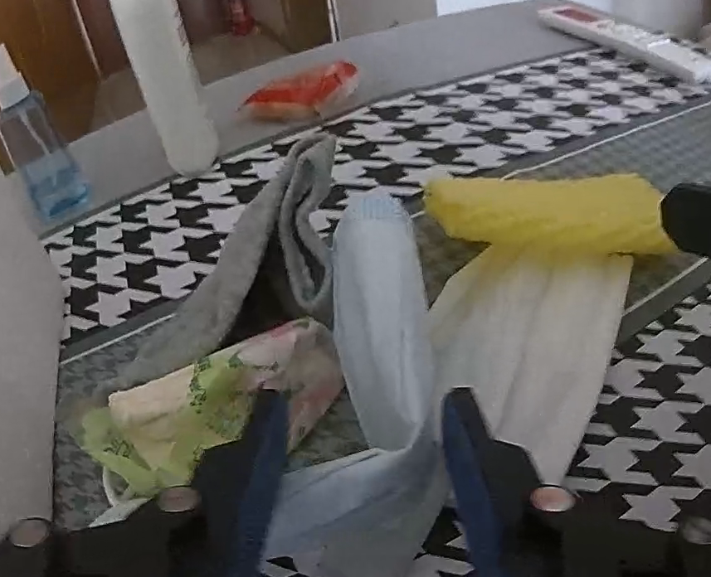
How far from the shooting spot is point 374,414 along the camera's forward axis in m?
0.129

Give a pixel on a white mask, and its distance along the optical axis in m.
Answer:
(526, 341), 0.169 m

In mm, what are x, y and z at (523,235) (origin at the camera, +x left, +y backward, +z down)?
(-66, -193, -20)

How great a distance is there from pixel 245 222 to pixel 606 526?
157mm

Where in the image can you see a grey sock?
[260,241]

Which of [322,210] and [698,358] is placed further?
[322,210]

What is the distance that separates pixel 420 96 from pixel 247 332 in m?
0.247

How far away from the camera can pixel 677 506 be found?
129mm

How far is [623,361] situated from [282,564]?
5.48 inches

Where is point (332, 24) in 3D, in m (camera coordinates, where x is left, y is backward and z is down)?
(0.102, -1.970, -1.122)

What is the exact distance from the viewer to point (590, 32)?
38.5cm

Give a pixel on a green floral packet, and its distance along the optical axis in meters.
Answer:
(211,399), 0.146 meters

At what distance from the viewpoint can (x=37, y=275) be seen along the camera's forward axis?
218mm

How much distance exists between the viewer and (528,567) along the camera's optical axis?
2.55 inches

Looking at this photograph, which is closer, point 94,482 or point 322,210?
point 94,482

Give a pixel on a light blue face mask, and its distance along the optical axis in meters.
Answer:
[385,324], 0.137 meters

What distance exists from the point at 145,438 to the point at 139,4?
0.233 meters

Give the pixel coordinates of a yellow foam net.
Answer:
[551,212]

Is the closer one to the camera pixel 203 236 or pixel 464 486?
pixel 464 486

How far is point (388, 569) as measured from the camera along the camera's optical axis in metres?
0.129

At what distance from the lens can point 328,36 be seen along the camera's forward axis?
260.2 cm

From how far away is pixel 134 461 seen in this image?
0.140 metres
